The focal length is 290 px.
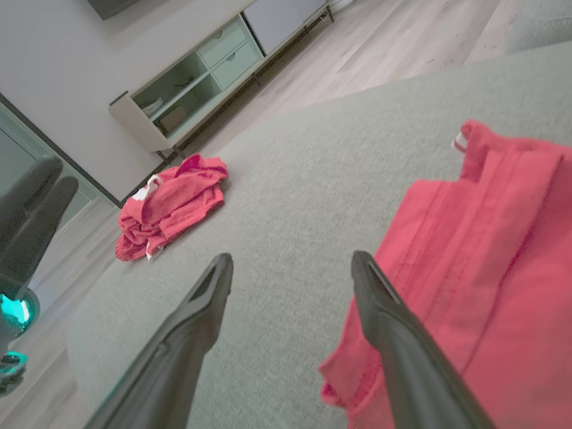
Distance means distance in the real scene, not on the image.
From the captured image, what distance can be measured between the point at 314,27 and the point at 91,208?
8.583 ft

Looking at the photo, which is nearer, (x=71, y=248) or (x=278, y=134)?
(x=278, y=134)

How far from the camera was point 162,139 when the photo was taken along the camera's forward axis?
1825 mm

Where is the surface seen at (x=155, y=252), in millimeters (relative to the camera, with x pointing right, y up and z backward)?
(-152, -45, -340)

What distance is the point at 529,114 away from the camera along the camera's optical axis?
0.607ft

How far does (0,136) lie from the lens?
194.5 cm

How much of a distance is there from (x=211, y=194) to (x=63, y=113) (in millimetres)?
1897

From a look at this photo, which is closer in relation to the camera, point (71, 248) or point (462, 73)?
point (462, 73)

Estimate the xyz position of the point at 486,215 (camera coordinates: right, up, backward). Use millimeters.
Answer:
(71, -1, -103)

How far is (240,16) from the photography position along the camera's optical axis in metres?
2.06

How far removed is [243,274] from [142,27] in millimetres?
2318

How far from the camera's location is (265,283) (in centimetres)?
20.6

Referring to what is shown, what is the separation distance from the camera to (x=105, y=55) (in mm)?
1827

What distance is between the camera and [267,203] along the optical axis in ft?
0.92

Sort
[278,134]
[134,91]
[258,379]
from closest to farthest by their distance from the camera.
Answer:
[258,379], [278,134], [134,91]

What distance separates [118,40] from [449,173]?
2.29 metres

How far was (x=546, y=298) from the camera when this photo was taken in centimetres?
8.2

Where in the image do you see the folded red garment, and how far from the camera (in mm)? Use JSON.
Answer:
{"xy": [532, 267], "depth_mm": 90}
